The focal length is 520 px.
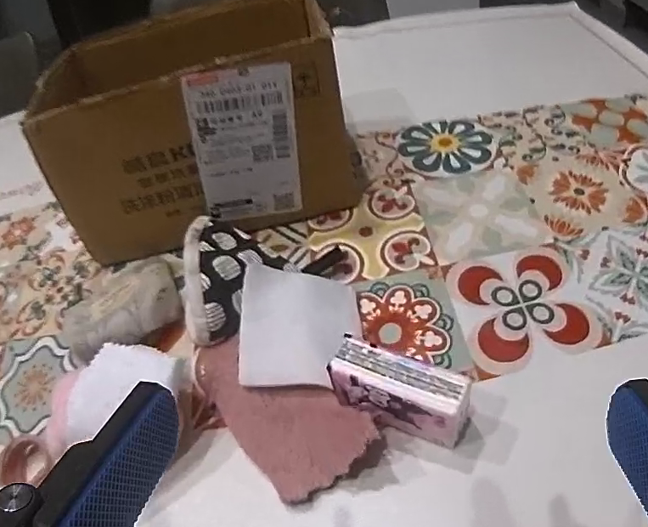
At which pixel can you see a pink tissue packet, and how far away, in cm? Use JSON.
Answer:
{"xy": [402, 394], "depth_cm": 24.7}

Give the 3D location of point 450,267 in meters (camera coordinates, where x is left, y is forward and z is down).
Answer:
(-0.090, 0.365, 0.003)

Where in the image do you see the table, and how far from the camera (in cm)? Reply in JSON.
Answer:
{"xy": [555, 496], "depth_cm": 24.2}

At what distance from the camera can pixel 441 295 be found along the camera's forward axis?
35.1 cm

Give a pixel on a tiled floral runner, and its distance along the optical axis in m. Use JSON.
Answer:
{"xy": [597, 224], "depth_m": 0.367}

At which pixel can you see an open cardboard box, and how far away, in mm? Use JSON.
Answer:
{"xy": [198, 148], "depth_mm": 360}

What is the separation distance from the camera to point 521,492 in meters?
0.248

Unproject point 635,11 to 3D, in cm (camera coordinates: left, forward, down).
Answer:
(-154.9, 208.0, -127.4)

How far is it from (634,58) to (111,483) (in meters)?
0.690

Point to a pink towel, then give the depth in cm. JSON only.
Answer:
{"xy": [300, 437], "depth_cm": 28.0}

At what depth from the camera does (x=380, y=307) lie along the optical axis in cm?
35.3

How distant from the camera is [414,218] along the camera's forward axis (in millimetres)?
408

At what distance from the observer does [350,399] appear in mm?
276

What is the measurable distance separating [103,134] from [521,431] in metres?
0.331

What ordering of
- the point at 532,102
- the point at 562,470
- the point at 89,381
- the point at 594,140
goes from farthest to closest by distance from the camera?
the point at 532,102, the point at 594,140, the point at 89,381, the point at 562,470

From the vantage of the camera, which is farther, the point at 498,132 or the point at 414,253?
the point at 498,132

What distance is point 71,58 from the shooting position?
421mm

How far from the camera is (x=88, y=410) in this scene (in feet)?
0.869

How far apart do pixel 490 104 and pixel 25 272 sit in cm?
49.6

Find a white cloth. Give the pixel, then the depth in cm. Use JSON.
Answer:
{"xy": [291, 326], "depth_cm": 31.8}

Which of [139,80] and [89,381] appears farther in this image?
[139,80]

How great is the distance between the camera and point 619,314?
0.310 metres

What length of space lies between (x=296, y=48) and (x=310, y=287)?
0.155 meters
